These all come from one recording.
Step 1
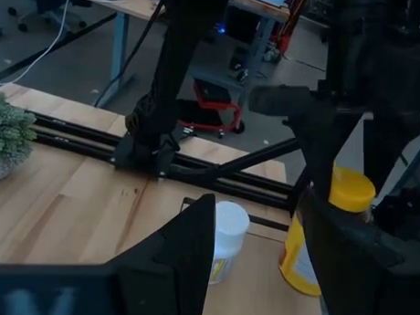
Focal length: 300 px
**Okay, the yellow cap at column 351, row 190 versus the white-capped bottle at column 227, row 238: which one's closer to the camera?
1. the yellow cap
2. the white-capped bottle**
1

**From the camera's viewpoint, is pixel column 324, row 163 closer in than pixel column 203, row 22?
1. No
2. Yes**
2

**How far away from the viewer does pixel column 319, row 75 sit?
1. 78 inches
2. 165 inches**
2

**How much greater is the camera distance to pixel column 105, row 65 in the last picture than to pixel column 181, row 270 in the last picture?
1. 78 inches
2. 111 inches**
2

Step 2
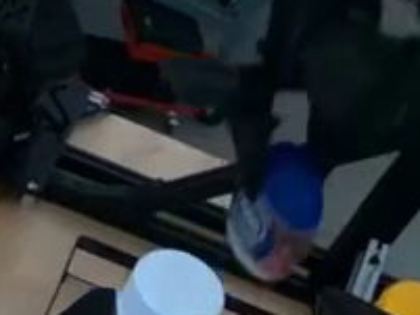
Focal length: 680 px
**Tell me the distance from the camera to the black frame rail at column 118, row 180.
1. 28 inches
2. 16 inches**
1

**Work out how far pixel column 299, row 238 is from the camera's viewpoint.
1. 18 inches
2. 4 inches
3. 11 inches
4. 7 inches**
1

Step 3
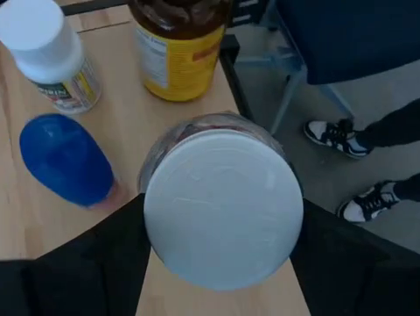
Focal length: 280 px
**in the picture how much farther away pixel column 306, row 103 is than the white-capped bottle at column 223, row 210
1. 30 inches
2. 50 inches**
2

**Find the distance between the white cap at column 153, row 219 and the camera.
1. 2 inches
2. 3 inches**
2

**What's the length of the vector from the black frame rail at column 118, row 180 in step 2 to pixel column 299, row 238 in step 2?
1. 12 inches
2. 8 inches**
1

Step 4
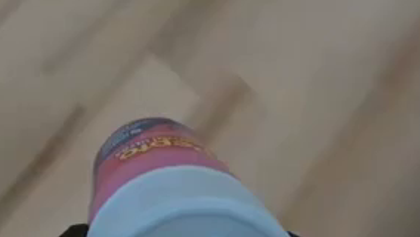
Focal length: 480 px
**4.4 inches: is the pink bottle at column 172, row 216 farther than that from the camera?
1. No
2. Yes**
1

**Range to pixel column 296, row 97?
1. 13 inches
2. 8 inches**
1

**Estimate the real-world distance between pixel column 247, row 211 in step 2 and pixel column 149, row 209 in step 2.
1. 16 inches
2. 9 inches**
2

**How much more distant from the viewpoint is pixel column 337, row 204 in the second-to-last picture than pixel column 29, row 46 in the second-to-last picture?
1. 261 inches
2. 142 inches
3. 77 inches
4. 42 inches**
4

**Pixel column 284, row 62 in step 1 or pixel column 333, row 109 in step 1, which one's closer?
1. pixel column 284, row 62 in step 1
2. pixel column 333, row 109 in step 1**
2

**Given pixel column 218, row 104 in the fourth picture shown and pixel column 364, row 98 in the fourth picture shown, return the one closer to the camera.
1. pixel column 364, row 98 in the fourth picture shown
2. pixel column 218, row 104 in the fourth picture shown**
2

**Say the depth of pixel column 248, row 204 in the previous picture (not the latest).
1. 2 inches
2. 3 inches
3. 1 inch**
2

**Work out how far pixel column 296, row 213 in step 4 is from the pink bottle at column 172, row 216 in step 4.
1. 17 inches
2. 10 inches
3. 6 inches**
2

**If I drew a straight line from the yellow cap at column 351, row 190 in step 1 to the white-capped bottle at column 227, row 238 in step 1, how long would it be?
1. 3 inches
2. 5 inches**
2

